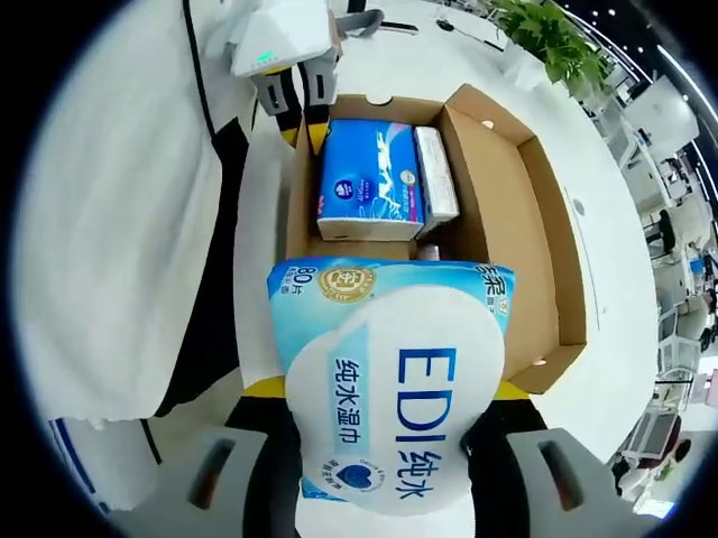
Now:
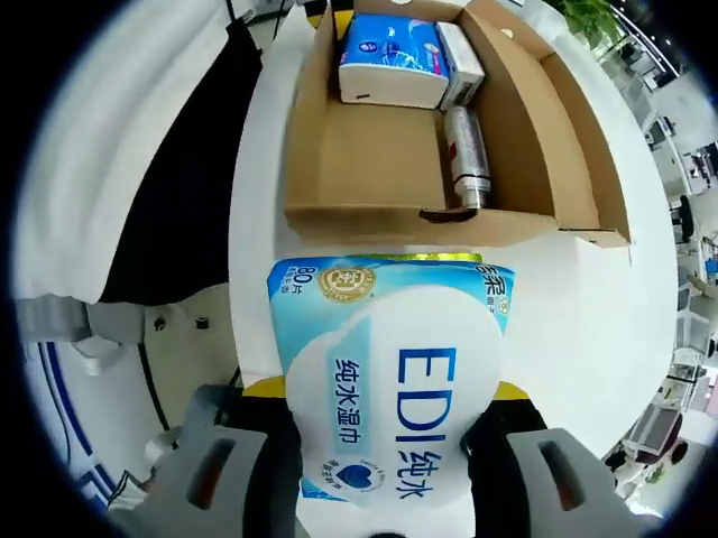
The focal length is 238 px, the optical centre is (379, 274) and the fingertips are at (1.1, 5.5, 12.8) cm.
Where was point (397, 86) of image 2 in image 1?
[373, 230]
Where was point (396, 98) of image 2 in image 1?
[373, 236]
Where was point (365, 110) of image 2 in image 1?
[344, 248]
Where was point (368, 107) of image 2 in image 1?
[347, 243]
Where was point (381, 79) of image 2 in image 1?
[358, 226]
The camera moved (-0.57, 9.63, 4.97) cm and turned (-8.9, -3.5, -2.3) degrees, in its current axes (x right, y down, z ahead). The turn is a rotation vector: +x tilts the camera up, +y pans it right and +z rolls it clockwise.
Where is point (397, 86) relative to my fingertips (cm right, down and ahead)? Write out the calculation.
Same point in image 1: (373, 230)
Lens distortion: too large to triangulate
Estimated depth ≈ 16.8 cm
Right of the camera ≈ 1.7 cm
Down from the camera ≈ -17.4 cm
From the fingertips = (right, down, depth) - fingertips = (1.7, -17.4, 16.8) - (1.1, 5.5, 12.8) = (0.6, -22.9, 4.0) cm
Between the fingers? no
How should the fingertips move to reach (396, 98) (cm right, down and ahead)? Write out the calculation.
Same point in image 1: (373, 236)
Lens distortion: too large to triangulate
Estimated depth ≈ 18.5 cm
Right of the camera ≈ 1.7 cm
Down from the camera ≈ -17.3 cm
From the fingertips = (right, down, depth) - fingertips = (1.7, -17.3, 18.5) - (1.1, 5.5, 12.8) = (0.6, -22.8, 5.7) cm
Between the fingers? no
